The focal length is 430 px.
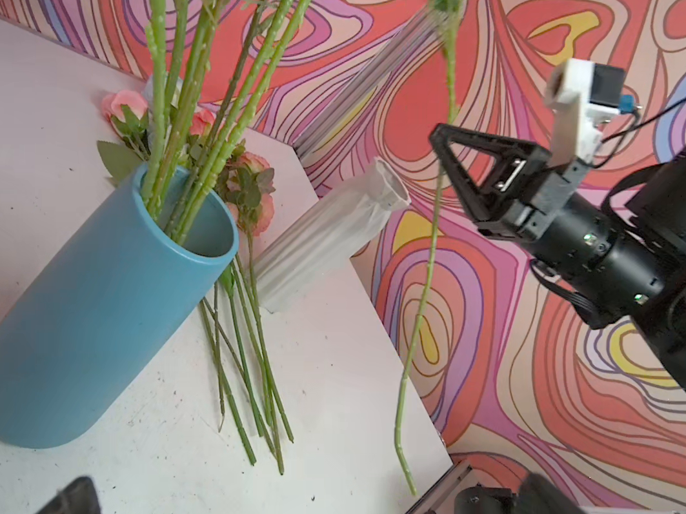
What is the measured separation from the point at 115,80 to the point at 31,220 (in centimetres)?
30.2

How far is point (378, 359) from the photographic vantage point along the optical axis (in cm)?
76.3

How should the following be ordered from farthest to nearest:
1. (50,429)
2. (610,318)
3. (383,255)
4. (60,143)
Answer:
(383,255) > (60,143) > (610,318) > (50,429)

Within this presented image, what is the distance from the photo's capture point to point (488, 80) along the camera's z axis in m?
0.85

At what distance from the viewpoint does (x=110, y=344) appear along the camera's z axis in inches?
9.51

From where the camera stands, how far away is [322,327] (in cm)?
68.6

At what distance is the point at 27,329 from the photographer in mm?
247

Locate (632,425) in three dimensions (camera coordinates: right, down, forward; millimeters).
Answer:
(433, 239, 699)

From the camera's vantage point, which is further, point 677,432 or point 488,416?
point 488,416

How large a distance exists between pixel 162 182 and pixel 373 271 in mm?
735

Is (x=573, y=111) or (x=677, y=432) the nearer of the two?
(x=573, y=111)

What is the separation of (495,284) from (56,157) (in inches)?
27.73

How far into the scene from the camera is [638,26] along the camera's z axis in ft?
2.41

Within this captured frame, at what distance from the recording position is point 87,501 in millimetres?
86

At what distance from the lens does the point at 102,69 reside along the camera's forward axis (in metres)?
0.60

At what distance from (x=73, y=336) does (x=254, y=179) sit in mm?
435

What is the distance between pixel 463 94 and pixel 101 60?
0.65 metres

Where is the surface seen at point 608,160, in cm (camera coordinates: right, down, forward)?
(42.1, -14.5, 73.7)

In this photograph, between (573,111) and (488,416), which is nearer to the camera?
(573,111)

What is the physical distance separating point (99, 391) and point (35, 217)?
0.745ft

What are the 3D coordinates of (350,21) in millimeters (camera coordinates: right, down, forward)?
(9, -429, 847)

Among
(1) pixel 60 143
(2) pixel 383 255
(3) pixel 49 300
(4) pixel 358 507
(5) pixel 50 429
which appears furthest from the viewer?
(2) pixel 383 255

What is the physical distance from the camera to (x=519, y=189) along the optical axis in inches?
14.26
